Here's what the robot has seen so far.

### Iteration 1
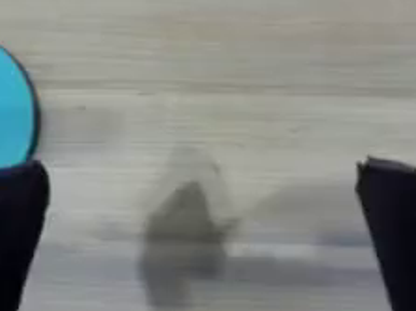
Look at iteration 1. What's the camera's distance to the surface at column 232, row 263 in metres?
0.398 meters
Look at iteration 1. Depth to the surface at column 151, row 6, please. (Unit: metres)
0.414 meters

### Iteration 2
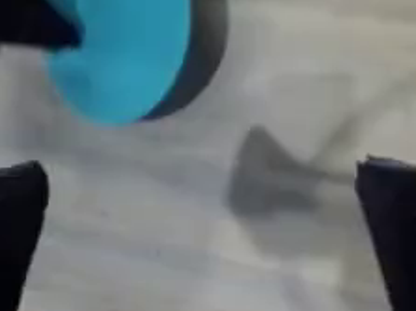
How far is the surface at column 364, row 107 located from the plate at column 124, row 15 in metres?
0.136 meters

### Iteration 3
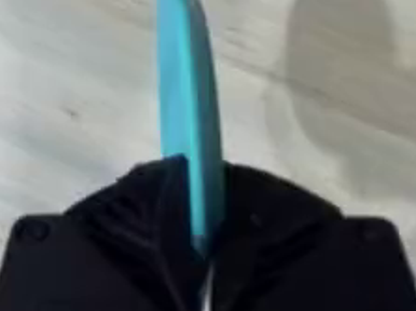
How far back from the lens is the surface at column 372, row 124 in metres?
0.424 meters
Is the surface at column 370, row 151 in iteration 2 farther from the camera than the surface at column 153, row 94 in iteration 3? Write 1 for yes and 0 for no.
0
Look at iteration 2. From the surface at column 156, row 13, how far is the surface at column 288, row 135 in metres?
0.095 meters

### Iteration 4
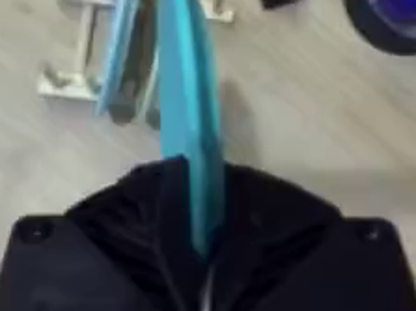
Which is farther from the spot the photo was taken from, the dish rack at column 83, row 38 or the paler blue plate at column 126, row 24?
the dish rack
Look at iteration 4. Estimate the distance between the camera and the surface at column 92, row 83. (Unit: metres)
0.463 meters
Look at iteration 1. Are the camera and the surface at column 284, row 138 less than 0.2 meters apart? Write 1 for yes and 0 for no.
0
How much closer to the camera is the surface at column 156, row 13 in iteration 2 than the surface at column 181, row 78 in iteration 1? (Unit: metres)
0.055 meters
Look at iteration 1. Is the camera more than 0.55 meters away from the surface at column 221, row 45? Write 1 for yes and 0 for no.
0
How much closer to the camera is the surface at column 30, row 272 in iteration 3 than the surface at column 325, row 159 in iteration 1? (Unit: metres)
0.260 meters
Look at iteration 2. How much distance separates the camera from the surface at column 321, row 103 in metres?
0.360 meters
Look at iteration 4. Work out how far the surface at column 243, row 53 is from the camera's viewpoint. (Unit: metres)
0.489 meters
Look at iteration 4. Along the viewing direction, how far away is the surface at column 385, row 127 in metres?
0.490 meters
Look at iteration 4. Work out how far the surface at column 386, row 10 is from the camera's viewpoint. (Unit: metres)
0.423 meters
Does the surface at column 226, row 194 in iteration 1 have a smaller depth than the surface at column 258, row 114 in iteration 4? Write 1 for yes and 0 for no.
1
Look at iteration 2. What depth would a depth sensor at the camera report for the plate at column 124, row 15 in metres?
0.364 meters
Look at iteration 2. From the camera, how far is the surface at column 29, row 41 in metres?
0.351 meters
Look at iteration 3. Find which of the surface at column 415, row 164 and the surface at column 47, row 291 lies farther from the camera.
the surface at column 415, row 164
